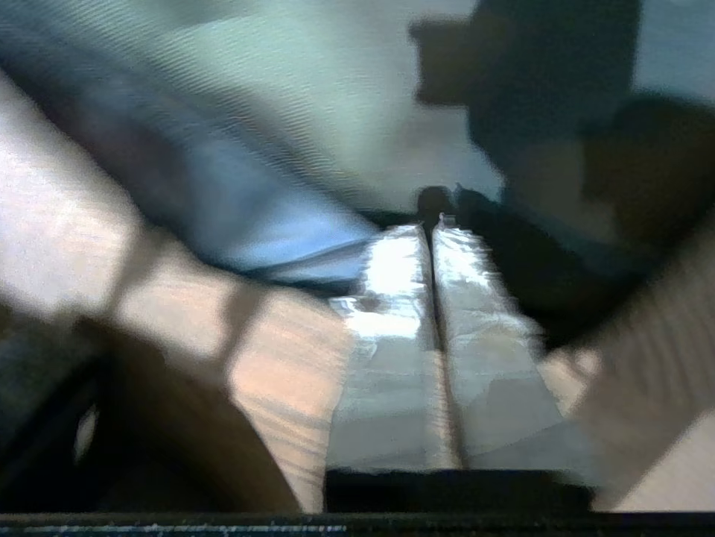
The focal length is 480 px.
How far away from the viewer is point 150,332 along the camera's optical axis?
0.44m

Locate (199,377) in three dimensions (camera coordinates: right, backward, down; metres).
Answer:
(-0.147, -0.457, 0.101)

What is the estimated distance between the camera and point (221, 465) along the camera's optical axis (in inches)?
19.69

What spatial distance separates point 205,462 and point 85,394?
159mm

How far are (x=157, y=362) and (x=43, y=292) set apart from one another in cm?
11.7

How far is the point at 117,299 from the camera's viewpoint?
434mm

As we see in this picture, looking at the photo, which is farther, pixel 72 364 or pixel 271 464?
pixel 271 464

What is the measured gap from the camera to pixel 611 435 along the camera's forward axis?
0.41 meters

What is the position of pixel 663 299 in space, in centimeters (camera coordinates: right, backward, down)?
(22.6, -33.9, 2.3)

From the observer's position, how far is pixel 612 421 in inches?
15.65

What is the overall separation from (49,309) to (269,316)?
0.21 m

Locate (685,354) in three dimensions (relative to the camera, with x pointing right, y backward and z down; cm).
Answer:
(25.6, -35.7, 6.7)

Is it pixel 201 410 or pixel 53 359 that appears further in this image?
pixel 201 410

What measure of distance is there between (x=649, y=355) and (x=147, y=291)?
1.371 ft

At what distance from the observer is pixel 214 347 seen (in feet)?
1.44

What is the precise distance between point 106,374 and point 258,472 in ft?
0.58

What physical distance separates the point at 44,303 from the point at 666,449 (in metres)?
0.57

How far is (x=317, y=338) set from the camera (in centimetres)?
41.5

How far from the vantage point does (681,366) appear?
362mm

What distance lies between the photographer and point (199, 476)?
0.51 metres
